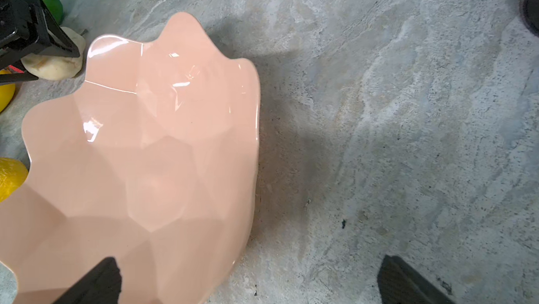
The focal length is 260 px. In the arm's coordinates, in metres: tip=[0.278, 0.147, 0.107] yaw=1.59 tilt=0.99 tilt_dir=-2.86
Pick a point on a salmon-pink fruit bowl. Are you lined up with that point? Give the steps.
Salmon-pink fruit bowl: pixel (137, 188)
Where the gripper would land if it went straight down: (301, 267)
Error right in the image ~ -0.151 m
Error up in the image ~ 0.064 m
Image right, in the arm's axes = (cos(yaw), sin(yaw)) = (cos(1.59), sin(1.59)) = (-0.019, 1.000)
Image up, in the arm's axes = (-sin(yaw), cos(yaw)) = (-1.000, -0.019)
Move = error right * image right + error up * image up = -0.151 * (-0.019, 1.000) + 0.064 * (-1.000, -0.019) = (-0.061, -0.152) m
New position = tip + move = (0.278, 0.147) + (-0.061, -0.152) = (0.217, -0.005) m
Distance to move = sqrt((-0.061)**2 + (-0.152)**2) = 0.164 m
Lined up (within 0.02 m)? 0.164 >= 0.02, so no
